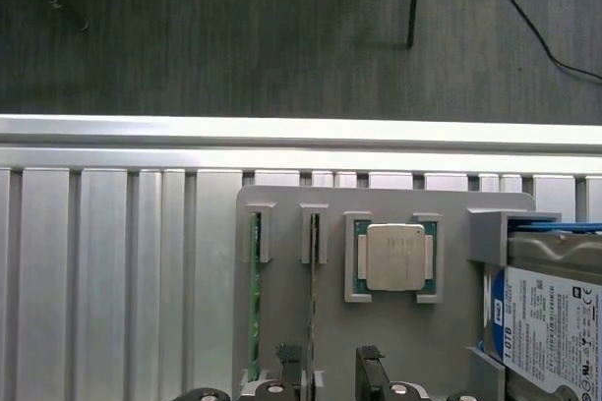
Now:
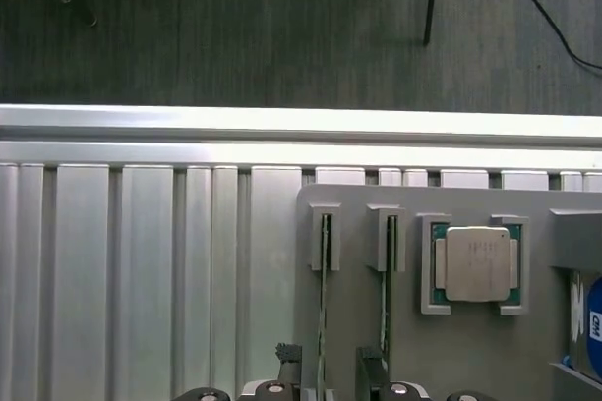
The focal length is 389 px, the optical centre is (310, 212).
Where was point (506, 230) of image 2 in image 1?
[421, 227]
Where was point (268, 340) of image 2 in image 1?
[210, 326]
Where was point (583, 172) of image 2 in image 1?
[500, 174]
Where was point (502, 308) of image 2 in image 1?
[418, 296]
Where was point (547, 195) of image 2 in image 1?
[465, 195]
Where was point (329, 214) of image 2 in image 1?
[258, 212]
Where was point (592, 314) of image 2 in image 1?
[496, 301]
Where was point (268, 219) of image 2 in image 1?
[211, 217]
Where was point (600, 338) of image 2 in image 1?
[500, 323]
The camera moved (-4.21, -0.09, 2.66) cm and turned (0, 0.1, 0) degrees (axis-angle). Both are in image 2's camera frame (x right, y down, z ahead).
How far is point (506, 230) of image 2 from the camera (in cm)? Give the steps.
Same point in image 1: (421, 227)
Lens distortion: small
Corrected for the turn = (421, 227) rotated by (0, -0.1, 0) degrees = (420, 227)
Shift in x = 420 - 506 = -86 px
Pixels from centre = 420 - 310 = 110 px
Depth = (focal length * move right - pixels from centre * move ahead) / shift = (389 * (-4.21) - 110 * 2.66) / (-86) = (-1637.69 - 292.6) / (-86) = -1930.29 / (-86) = 22.4 cm
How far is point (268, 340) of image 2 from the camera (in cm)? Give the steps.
Same point in image 1: (210, 326)
Lens distortion: small
Corrected for the turn = (210, 326) rotated by (0, -0.1, 0) degrees = (209, 326)
Shift in x = 209 - 268 = -59 px
Pixels from centre = 209 - 310 = -101 px
Depth = (focal length * move right - pixels from centre * move ahead) / shift = (389 * (-4.21) - (-101) * 2.66) / (-59) = (-1637.69 - (-268.66)) / (-59) = -1369.03 / (-59) = 23.2 cm
